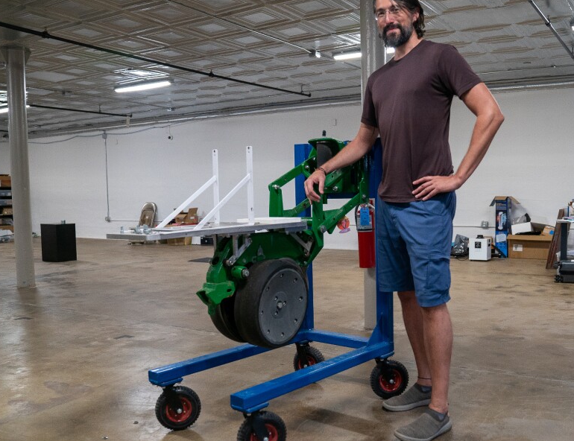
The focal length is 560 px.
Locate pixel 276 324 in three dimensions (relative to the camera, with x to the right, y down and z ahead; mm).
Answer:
(-41, 424, 2264)

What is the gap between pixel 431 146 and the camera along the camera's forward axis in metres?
2.02

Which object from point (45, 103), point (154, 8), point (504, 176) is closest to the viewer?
point (154, 8)

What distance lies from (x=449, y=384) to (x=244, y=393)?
1.30 m

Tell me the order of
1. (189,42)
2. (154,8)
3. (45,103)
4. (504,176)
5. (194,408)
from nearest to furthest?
(194,408), (154,8), (189,42), (504,176), (45,103)

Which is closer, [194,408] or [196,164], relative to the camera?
[194,408]

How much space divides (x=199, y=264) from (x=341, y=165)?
6.23m

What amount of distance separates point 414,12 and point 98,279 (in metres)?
5.92

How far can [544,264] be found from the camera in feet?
25.7

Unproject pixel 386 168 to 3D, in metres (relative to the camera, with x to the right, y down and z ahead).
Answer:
(0.38, -0.20, 2.15)

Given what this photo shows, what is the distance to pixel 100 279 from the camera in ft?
23.1

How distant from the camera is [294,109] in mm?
11008

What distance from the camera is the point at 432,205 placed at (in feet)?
6.63

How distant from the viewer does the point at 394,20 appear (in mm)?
2063

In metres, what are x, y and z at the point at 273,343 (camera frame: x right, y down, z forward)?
(-0.05, 0.50, 2.26)

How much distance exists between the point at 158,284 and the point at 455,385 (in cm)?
442

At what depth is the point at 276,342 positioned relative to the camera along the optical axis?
2.27 meters

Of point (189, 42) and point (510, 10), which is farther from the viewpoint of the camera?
point (189, 42)

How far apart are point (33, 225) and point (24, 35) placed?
10508 mm

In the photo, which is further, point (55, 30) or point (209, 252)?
point (209, 252)

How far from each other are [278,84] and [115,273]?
14.0ft

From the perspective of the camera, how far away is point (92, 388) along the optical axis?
2905mm

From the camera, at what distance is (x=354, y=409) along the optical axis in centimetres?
250
